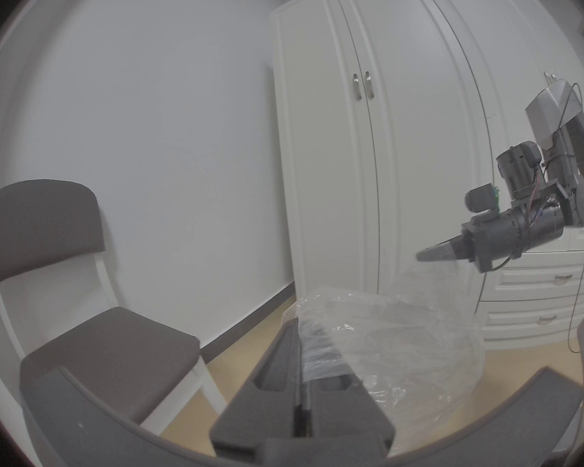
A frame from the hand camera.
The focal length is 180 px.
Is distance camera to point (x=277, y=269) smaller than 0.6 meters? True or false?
False
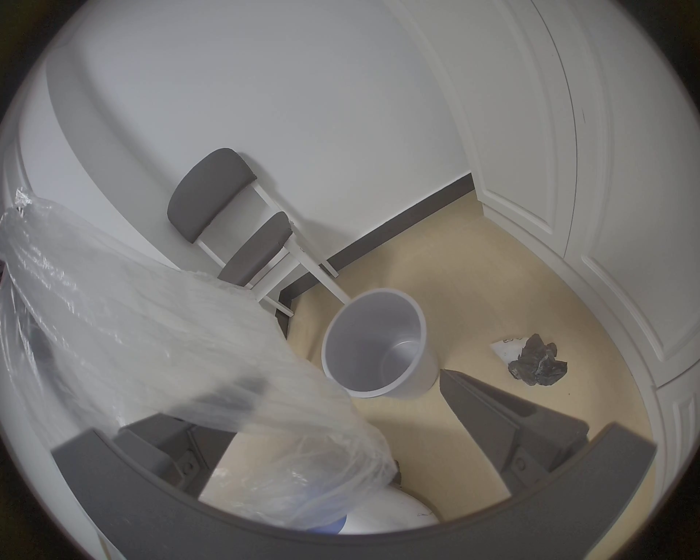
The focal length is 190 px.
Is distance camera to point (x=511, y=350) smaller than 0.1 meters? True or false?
False
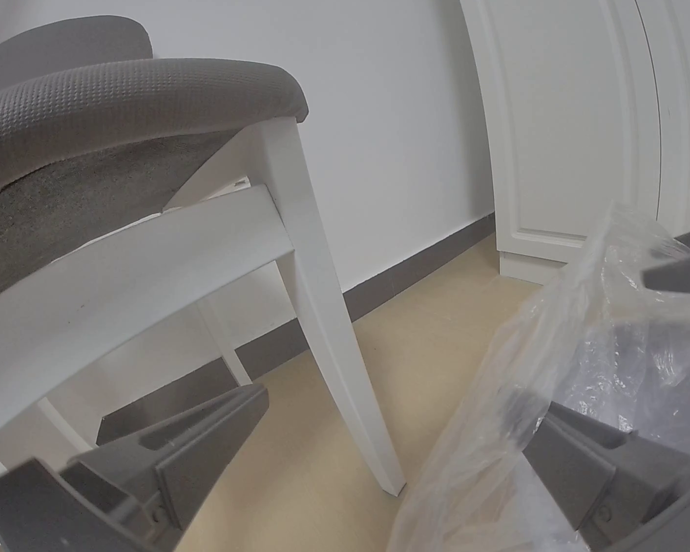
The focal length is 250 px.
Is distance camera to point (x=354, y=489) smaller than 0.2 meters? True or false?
False
